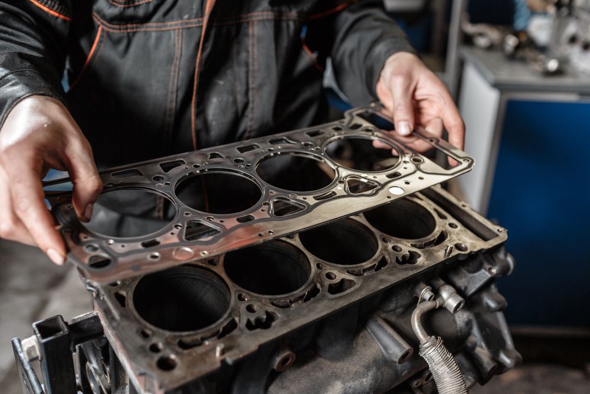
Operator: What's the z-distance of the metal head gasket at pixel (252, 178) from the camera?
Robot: ~27.7 in
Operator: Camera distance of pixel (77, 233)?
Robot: ~23.8 in
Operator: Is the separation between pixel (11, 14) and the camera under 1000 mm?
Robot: Yes
